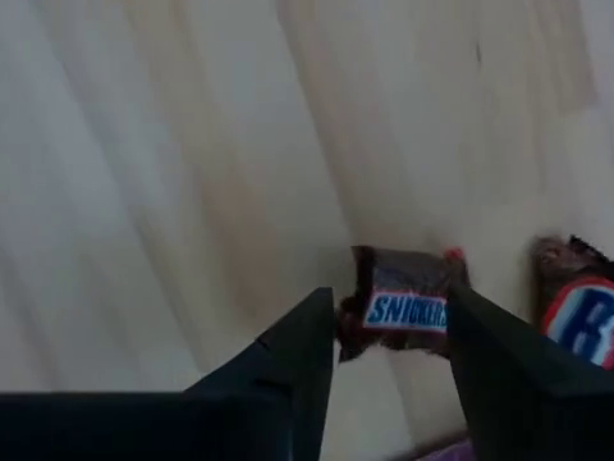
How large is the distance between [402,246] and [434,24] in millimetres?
68

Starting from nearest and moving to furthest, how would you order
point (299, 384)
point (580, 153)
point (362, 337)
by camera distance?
point (299, 384)
point (362, 337)
point (580, 153)

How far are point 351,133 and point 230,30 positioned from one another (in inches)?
1.73

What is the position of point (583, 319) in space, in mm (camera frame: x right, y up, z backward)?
(86, -28, -121)

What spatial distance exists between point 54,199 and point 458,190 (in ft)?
0.386

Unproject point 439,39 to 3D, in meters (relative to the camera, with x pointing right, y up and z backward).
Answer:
(0.040, 0.058, -0.123)

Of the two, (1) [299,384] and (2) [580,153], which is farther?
(2) [580,153]

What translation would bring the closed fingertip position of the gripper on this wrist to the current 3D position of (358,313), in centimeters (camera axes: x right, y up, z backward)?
(-0.6, -0.2, 0.1)

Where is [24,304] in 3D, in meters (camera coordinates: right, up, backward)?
(-0.078, -0.020, -0.121)

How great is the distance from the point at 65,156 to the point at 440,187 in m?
0.108

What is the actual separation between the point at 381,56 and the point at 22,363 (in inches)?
5.34

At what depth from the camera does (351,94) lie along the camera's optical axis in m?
0.122

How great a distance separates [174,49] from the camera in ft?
0.383

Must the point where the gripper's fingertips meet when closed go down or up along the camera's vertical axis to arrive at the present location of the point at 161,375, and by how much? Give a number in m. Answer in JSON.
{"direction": "down", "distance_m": 0.024}

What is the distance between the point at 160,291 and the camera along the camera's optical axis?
12.5 centimetres

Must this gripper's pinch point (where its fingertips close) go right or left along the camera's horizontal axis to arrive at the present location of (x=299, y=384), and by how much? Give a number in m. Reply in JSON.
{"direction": "left", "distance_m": 0.021}

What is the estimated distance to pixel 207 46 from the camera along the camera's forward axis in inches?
4.62

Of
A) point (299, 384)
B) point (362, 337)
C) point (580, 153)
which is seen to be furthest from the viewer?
point (580, 153)

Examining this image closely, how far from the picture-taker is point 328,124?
0.123 meters

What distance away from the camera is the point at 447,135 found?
0.416 ft

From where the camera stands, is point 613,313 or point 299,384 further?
point 613,313

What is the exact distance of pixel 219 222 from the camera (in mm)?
124

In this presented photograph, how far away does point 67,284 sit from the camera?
0.400ft

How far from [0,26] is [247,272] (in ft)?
0.292

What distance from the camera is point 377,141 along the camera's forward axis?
125mm

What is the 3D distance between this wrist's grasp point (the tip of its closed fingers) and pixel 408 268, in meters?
0.013

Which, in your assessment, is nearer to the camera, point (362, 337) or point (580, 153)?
point (362, 337)
